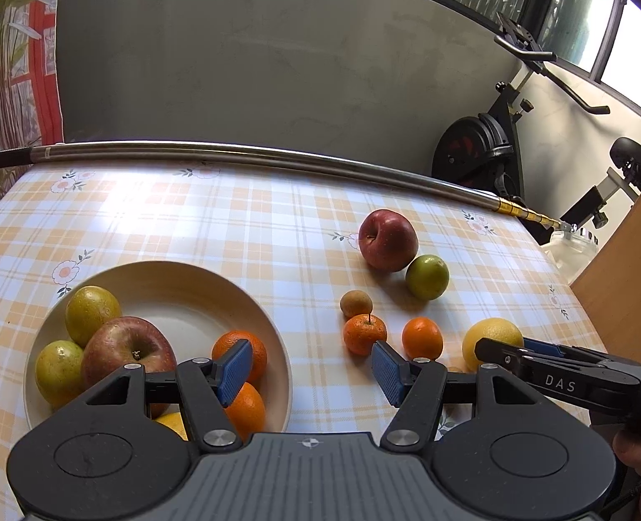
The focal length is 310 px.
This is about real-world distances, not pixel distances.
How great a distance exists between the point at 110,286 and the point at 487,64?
5.620 ft

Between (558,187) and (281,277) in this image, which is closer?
(281,277)

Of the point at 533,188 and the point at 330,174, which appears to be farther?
the point at 533,188

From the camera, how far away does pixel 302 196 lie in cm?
40.2

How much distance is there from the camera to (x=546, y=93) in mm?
987

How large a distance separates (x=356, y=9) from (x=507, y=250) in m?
1.181

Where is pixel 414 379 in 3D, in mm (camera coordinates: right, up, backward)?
(32, -40, -96)

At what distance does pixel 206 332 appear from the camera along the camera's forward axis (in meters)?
0.228

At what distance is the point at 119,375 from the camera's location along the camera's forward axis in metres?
0.079

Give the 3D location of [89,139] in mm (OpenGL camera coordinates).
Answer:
(-1146, 622, -1153)

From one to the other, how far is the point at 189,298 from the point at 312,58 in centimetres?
128.0

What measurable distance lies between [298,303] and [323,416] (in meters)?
0.105

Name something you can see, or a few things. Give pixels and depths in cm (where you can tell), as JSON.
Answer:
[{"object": "exercise bike", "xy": [483, 154], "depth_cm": 106.1}, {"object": "apple", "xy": [125, 348], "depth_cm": 14.3}, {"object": "beige bowl", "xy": [184, 307], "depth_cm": 23.6}, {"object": "wooden panel", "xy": [616, 262]}, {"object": "steel pole", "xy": [275, 157], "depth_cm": 43.0}]

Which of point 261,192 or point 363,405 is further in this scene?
point 261,192

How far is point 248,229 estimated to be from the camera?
331mm

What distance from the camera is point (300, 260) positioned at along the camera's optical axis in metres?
0.316

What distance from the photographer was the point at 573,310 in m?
0.384

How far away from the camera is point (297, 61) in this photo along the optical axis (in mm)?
1144
